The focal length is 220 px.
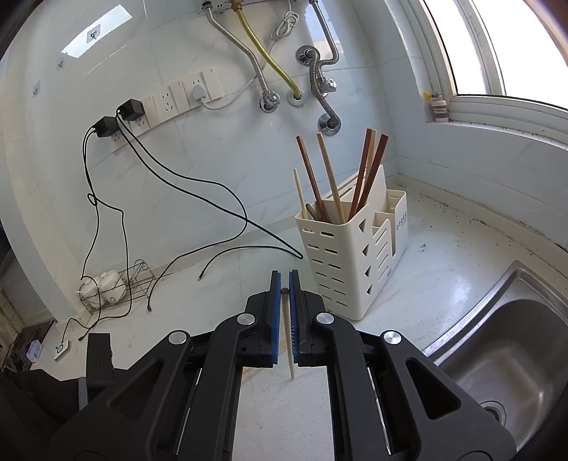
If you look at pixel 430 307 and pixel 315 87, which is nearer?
pixel 430 307

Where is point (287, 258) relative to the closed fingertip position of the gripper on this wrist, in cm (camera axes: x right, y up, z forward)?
(0.8, -4.2, 36.6)

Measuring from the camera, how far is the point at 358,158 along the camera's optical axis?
0.60m

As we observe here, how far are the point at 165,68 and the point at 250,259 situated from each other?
553 mm

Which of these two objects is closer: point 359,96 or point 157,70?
point 157,70

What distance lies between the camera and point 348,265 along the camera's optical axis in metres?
0.24

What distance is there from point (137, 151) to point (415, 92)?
0.75 m

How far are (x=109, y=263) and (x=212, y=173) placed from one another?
478 mm

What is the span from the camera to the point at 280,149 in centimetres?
54.6

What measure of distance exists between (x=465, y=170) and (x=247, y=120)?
555 millimetres

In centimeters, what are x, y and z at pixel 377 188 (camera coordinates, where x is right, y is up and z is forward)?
(16.3, 6.1, 34.8)

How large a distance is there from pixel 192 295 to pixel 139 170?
35.8 centimetres

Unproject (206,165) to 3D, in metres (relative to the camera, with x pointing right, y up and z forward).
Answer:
(-0.195, 0.150, 0.522)

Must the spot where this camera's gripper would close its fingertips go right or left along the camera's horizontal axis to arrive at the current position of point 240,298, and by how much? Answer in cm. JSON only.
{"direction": "left", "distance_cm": 8.7}

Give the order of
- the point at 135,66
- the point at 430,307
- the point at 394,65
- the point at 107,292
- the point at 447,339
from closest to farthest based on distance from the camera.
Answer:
the point at 447,339 < the point at 430,307 < the point at 135,66 < the point at 394,65 < the point at 107,292

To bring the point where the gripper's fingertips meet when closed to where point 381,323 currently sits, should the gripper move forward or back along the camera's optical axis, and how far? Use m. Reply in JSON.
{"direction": "forward", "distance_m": 0.140}

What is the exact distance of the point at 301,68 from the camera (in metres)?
0.47

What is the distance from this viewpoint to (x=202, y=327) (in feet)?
1.20

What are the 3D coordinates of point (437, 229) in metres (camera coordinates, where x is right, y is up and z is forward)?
(0.346, -0.012, 0.398)

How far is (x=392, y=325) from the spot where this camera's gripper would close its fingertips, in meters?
0.23

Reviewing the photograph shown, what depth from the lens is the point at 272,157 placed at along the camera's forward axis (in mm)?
551

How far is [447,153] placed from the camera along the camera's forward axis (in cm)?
40.9

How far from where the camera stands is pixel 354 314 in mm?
280

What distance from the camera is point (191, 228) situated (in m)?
0.58

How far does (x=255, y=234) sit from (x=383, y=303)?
1.321 ft

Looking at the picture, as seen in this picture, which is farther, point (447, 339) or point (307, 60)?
point (307, 60)

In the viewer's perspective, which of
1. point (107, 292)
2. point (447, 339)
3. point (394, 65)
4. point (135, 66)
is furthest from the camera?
point (107, 292)
